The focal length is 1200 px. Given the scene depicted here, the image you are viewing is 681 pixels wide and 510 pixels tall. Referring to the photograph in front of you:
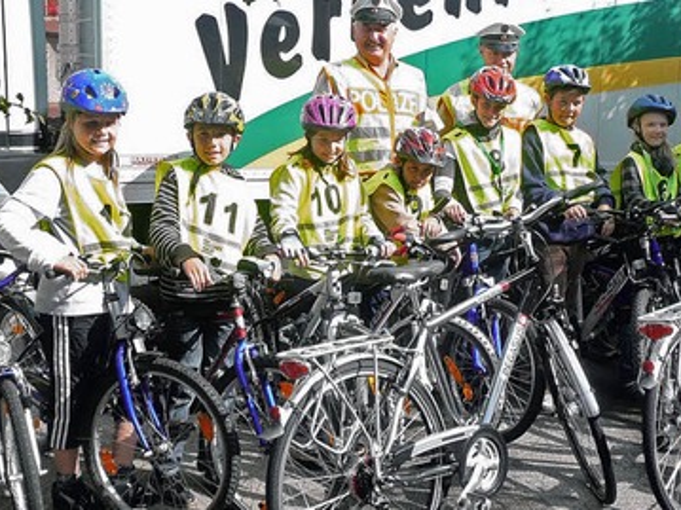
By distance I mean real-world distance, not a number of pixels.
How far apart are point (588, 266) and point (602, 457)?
203 centimetres

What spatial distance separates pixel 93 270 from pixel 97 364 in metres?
0.46

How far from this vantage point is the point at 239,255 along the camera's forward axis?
16.0ft

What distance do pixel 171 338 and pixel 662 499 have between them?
1.99m

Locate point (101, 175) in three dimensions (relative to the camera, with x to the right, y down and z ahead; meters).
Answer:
(-0.89, -0.30, 4.48)

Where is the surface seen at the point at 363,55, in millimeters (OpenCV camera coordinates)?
(121, -1058, 6391)

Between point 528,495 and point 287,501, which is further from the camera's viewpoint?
point 528,495

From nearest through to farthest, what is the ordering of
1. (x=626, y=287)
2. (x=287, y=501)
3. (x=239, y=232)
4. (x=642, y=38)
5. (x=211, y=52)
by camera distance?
(x=287, y=501)
(x=239, y=232)
(x=626, y=287)
(x=211, y=52)
(x=642, y=38)

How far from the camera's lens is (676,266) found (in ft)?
18.8

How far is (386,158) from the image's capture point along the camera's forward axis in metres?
6.36

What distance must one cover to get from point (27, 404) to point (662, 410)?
7.85 feet

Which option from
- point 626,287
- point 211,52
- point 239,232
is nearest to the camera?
point 239,232

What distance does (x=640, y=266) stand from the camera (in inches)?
228

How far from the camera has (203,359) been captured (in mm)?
4819

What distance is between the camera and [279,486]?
12.6 feet

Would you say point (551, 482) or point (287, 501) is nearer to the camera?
point (287, 501)

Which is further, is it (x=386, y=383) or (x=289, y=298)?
(x=289, y=298)

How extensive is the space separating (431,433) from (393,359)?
307 millimetres

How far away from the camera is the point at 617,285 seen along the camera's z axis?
6.14 metres

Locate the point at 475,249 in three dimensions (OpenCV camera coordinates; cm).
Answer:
(63, -3, 560)

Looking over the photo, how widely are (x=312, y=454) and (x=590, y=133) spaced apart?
532cm

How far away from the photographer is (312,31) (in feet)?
24.8

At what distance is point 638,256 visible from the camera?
6.11 meters
